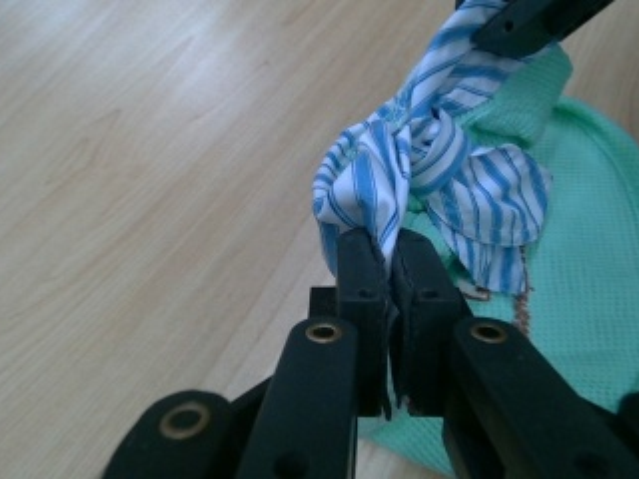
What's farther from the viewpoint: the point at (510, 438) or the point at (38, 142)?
the point at (38, 142)
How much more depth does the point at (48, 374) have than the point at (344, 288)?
116mm
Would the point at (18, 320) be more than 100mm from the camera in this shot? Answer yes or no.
yes
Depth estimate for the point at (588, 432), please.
49mm
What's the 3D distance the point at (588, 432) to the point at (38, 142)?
302mm
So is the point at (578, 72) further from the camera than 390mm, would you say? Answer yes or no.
no
